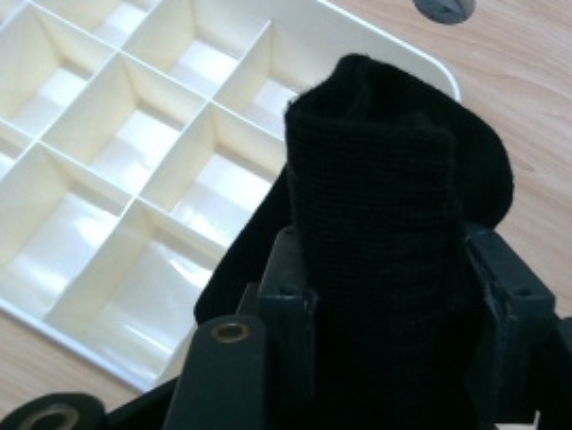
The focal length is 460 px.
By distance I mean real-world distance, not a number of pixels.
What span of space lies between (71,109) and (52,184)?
4.4 cm

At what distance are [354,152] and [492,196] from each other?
0.053m

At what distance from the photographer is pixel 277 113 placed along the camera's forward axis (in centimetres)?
30.0

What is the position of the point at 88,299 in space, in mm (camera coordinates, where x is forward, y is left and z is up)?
(239, 96, -41)

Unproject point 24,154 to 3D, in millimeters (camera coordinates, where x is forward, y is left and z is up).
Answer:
(238, 123, 29)

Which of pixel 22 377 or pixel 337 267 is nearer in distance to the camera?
pixel 337 267

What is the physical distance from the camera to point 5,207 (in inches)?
9.60

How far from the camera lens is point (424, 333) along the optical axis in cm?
7.4

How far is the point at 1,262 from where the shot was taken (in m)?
0.261

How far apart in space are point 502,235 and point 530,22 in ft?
0.575

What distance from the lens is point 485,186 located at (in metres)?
0.105

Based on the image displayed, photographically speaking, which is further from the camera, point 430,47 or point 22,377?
point 430,47

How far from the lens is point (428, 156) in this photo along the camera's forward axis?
0.067 m

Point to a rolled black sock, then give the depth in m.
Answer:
(373, 201), 0.070 m

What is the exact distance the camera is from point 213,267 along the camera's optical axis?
0.267 m

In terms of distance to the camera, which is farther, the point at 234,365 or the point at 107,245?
the point at 107,245

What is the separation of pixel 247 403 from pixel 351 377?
0.028 m

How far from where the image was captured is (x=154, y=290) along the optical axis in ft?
0.864
